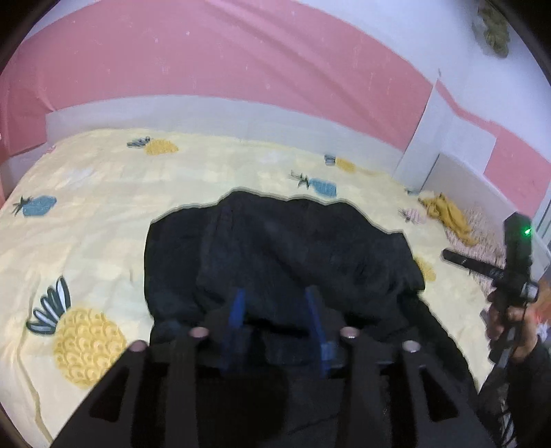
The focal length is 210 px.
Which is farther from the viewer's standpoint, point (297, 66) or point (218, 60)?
point (297, 66)

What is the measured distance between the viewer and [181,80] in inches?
20.12

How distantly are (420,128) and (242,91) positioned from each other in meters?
0.90

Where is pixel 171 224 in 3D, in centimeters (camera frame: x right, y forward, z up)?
(-13.4, 25.5, 1.4)

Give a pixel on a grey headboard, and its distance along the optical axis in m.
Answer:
(206, 116), 0.630 m

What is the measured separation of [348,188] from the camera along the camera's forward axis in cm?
71.9

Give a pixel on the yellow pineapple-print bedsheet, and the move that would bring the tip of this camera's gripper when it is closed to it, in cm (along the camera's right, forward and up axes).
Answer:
(103, 179), offset (-41.2, 24.6, 16.8)

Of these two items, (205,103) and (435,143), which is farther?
(435,143)

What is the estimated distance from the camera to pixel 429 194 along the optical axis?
96.0 centimetres

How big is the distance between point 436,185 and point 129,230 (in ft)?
4.58

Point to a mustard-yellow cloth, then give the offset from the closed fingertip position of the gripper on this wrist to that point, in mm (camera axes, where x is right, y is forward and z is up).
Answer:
[447, 215], offset (839, 636, 130)

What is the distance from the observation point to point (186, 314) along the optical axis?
0.20 metres

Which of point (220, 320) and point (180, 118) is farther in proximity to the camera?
point (180, 118)

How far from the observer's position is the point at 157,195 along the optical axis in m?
0.40

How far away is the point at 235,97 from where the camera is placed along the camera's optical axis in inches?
23.87

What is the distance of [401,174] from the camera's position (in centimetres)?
99.2

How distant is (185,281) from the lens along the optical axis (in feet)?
0.73

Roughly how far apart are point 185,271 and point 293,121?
0.70 meters

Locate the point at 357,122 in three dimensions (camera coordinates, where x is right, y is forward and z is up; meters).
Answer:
(0.356, 0.758, 0.476)

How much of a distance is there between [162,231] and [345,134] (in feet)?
2.69

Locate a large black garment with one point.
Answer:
(275, 248)
